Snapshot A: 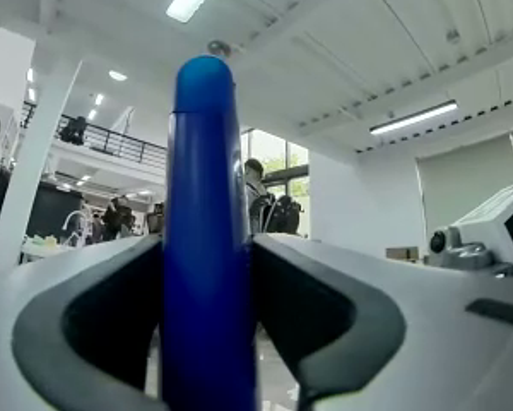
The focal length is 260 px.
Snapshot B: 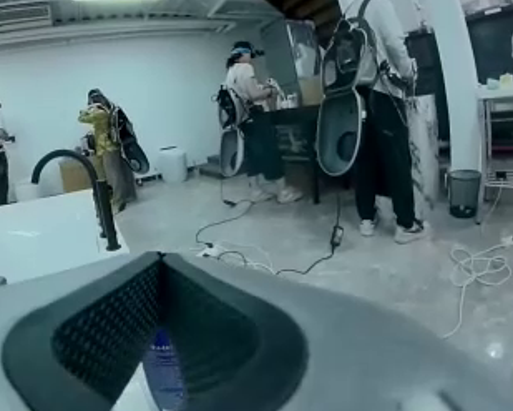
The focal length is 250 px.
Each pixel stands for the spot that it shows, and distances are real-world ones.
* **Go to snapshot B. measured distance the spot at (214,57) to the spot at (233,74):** 8ft
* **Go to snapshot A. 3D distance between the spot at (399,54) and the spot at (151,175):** 19ft
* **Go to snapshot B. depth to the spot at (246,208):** 8ft
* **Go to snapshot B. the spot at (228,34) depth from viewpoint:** 13ft
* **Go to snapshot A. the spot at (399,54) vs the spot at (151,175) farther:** The spot at (151,175)
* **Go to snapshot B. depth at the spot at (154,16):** 10ft
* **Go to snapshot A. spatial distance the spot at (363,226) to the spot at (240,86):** 12ft
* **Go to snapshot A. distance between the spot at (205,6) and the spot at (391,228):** 16ft
